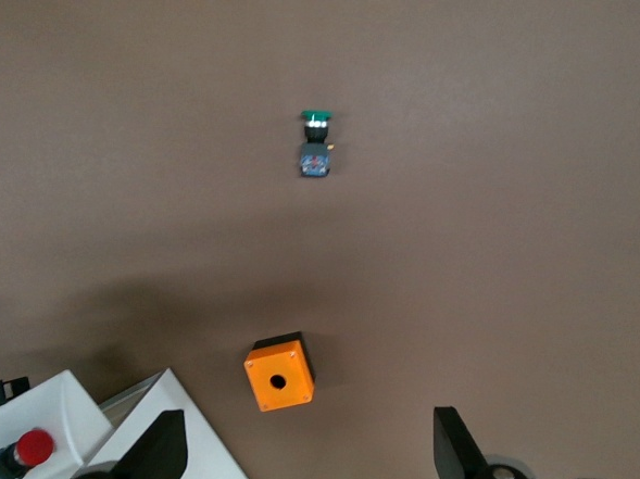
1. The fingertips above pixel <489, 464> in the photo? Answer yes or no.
Yes.
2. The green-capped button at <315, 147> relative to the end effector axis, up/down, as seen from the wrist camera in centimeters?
Around 15.9 cm up, I think.
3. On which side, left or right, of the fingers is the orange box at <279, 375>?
The answer is left.
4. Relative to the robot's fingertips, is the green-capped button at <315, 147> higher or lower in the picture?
In the picture, the green-capped button at <315, 147> appears higher than the robot's fingertips.
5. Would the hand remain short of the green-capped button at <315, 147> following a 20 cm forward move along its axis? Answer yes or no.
Yes
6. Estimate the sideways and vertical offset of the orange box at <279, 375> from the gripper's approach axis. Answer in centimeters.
Move 6.4 cm left and 13.8 cm down.
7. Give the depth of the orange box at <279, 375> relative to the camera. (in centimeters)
Close to 56.6 cm.
